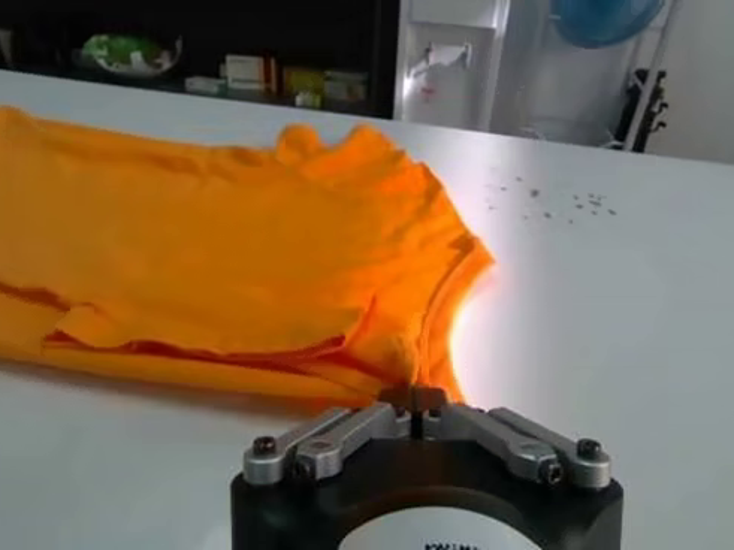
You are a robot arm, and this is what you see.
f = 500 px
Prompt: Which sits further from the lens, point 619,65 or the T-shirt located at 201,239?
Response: Point 619,65.

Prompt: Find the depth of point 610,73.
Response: 161.7 cm.

